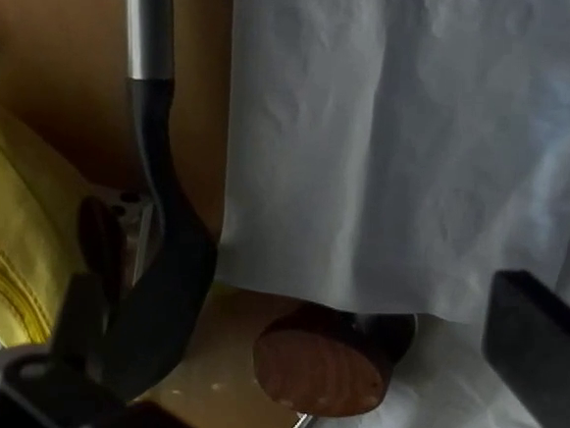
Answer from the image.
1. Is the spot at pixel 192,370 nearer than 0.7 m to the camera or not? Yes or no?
Yes
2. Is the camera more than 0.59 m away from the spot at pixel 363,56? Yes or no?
No
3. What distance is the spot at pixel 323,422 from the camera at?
Maybe 0.407 m.
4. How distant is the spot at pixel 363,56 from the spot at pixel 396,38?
About 0.015 m, straight-line.
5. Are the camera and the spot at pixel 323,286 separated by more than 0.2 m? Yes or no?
Yes
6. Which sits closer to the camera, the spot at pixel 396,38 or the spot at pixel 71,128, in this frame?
Looks like the spot at pixel 396,38.
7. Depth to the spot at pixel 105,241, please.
Roughly 0.331 m from the viewpoint.
